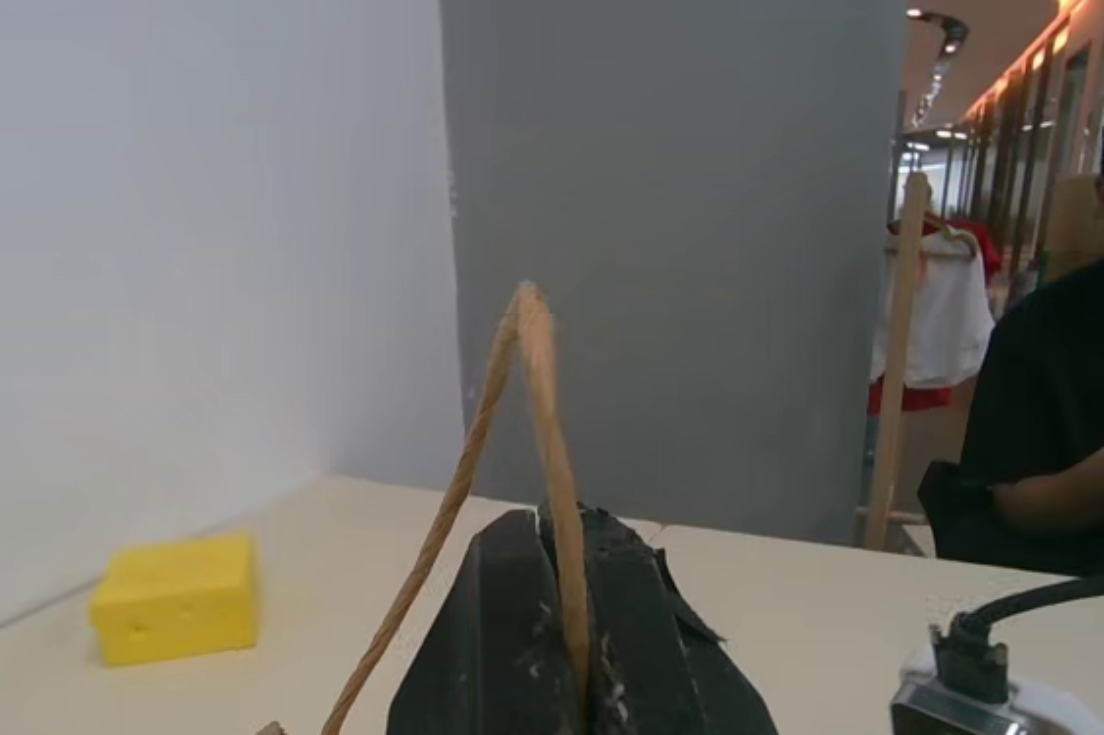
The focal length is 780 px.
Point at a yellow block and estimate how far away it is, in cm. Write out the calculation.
Position in the image: (175, 598)
Edges: (90, 611), (255, 589)
Size in pixels = √((255 - 90)² + (611 - 589)²) = 166 px
Physical size ≈ 10.4 cm
Depth = focal length · physical size / size in pixels = 780 · 10.4 / 166 = 48.9 cm
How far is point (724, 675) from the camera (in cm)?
6.5
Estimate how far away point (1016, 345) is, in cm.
95.1
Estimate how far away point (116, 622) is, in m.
0.51
